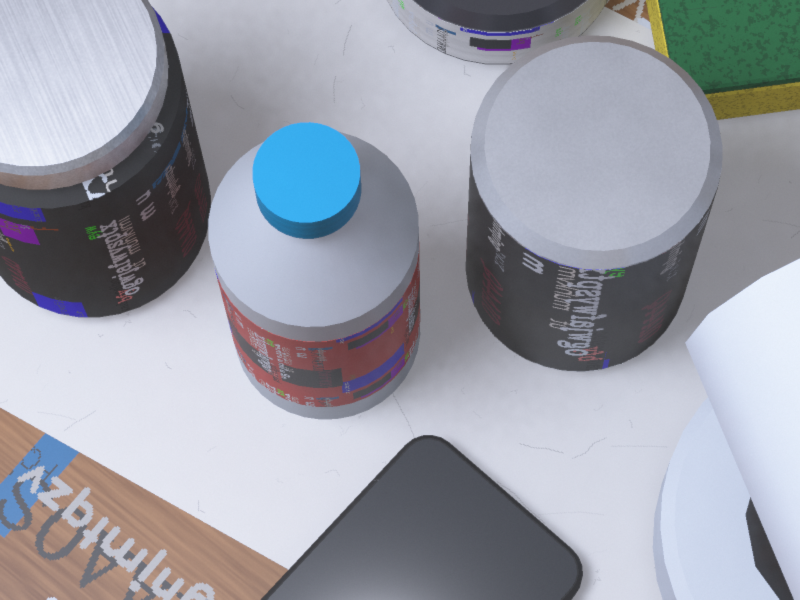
Input: Need depth of the can at pixel (x=588, y=200) from the camera. I need it in centimetres. Leave out the unit.
Output: 68.6
Input: What distance is the spot at (x=578, y=288) from the camera at? I need it in centimetres. Leave out the unit.
Output: 70.1
Input: Give the depth of the spot at (x=156, y=111) relative to the camera. I need it in centimetres. Leave out the unit.
Output: 68.9
Input: Is it more than 40 cm from the camera to the bottle at pixel (x=319, y=270)?
Output: Yes.
Input: Along the viewing direction, how far away is the spot at (x=507, y=321)? I need it in centimetres. Leave out the unit.
Output: 75.9
